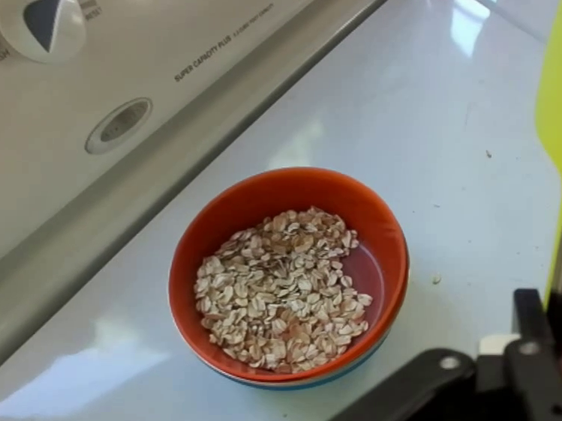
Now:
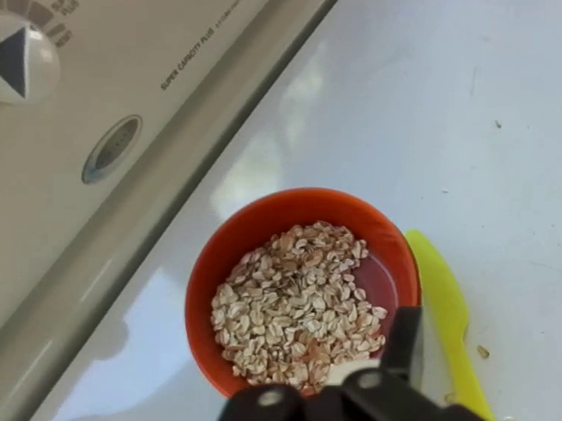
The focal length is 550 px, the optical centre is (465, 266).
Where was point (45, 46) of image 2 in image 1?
[76, 11]
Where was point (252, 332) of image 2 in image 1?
[234, 304]
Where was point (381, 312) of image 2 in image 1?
[366, 298]
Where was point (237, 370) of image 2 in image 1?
[214, 338]
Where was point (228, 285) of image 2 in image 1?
[216, 257]
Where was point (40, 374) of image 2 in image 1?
[3, 339]
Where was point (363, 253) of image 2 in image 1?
[353, 243]
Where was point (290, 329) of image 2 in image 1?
[272, 305]
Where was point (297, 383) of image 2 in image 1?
[275, 360]
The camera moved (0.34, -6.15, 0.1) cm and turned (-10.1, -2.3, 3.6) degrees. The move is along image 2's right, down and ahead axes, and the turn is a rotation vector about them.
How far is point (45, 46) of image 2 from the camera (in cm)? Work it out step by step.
In image 1: (76, 11)
Lens distortion: small
Without the rotation = (76, 11) rotated by (10.1, 2.3, -3.6) degrees = (52, -81)
Parallax in y = -81 - 46 = -127 px
Pixels from centre = -81 - 266 = -347 px
Depth = (focal length * move down - pixels from centre * move ahead) / parallax = (550 * (-6.15) - (-347) * 0.1) / (-127) = (-3382.5 - (-34.7)) / (-127) = -3347.8 / (-127) = 26.4 cm
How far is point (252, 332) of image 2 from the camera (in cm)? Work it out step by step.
In image 1: (234, 304)
Lens distortion: small
Without the rotation = (234, 304) rotated by (10.1, 2.3, -3.6) degrees = (259, 221)
Parallax in y = 221 - 332 = -111 px
Pixels from centre = 221 - 266 = -45 px
Depth = (focal length * move down - pixels from centre * move ahead) / parallax = (550 * (-6.15) - (-45) * 0.1) / (-111) = (-3382.5 - (-4.5)) / (-111) = -3378 / (-111) = 30.4 cm
